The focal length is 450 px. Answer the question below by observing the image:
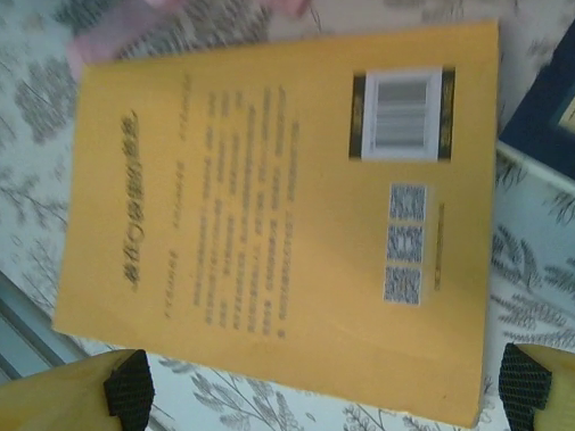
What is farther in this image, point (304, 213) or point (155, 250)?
point (155, 250)

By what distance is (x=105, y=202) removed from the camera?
0.23 metres

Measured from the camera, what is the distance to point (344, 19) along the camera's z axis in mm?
187

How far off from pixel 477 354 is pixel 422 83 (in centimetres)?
9.8

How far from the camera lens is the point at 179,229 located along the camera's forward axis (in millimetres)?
209

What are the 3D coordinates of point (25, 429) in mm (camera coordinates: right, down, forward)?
(-37, 30, 66)

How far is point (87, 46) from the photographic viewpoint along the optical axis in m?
0.26

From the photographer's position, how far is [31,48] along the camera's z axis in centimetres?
28.4

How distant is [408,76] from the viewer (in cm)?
16.1

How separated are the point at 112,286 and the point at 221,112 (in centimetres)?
10.4

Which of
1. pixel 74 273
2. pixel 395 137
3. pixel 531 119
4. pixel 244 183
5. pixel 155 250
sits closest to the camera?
pixel 531 119

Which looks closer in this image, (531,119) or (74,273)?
(531,119)

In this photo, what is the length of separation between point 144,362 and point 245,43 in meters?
0.16

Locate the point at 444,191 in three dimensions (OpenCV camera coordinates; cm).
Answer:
(5.6, -0.9, 15.5)

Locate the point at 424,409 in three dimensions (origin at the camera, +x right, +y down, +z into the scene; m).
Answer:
(0.048, 0.069, 0.155)

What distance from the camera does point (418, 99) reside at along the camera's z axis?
15.9 centimetres

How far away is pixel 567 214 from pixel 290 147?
4.20 inches

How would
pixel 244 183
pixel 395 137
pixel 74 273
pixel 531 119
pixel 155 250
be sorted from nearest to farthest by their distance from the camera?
pixel 531 119 → pixel 395 137 → pixel 244 183 → pixel 155 250 → pixel 74 273

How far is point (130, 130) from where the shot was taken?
0.23 metres

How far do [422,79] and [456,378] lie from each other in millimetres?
107

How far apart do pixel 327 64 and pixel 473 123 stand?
0.06 metres

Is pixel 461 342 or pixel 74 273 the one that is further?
pixel 74 273

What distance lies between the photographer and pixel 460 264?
152 mm
